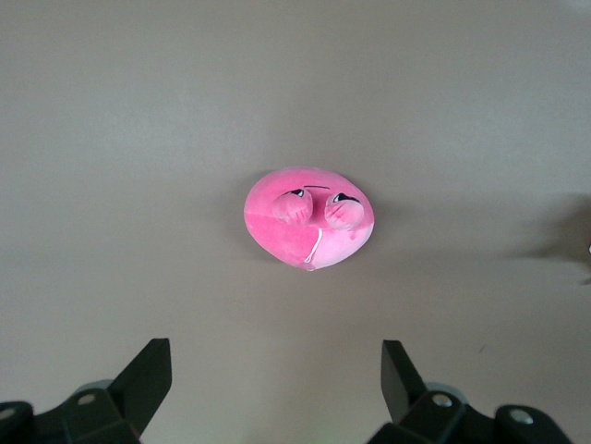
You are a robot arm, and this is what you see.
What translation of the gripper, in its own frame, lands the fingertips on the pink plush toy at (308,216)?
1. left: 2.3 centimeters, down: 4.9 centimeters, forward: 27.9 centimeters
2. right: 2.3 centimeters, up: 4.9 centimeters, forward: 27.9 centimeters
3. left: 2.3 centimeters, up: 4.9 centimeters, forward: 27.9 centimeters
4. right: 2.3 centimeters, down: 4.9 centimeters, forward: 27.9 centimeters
2
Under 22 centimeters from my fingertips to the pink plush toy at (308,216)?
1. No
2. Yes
1
